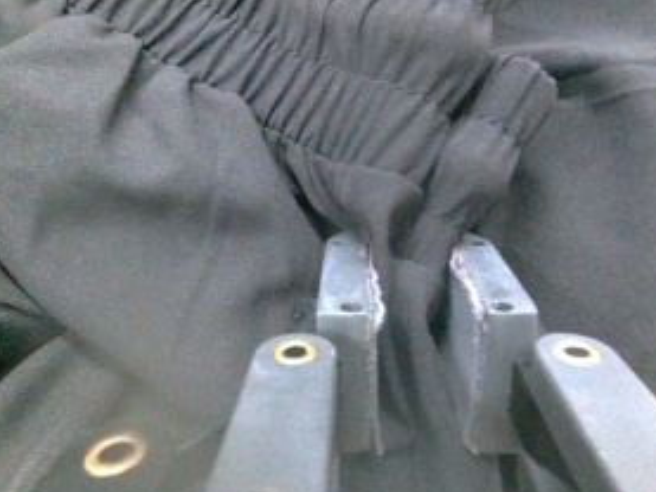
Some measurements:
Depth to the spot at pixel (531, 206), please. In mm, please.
Depth: 121 millimetres.

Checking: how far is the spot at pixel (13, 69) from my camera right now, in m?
The spot at pixel (13, 69) sits about 0.115 metres away.

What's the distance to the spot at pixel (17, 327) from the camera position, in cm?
Depth: 13.8 centimetres.

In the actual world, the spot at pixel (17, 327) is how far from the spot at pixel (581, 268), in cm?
Straight line: 14.0 centimetres.

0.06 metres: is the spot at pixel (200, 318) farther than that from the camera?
Yes

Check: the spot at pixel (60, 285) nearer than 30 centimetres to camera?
Yes

